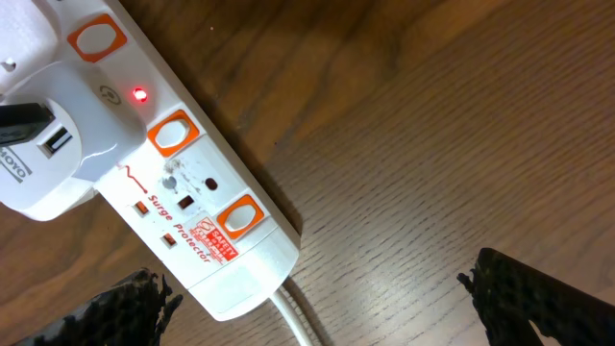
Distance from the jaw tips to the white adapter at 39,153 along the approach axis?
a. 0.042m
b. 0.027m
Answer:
a
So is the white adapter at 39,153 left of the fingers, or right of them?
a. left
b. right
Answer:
a
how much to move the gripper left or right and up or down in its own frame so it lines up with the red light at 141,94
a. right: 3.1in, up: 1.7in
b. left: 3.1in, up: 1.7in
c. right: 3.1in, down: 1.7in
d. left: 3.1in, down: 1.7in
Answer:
b
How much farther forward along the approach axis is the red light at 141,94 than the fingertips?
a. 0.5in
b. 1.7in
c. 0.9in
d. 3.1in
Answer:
d
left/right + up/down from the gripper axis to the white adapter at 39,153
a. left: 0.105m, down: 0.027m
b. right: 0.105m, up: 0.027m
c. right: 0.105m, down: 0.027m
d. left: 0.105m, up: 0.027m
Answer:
d
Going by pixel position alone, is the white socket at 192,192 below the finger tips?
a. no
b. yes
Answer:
a
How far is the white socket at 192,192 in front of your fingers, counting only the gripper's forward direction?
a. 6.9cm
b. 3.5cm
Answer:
a
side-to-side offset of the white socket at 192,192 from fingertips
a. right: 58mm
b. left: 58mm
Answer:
b
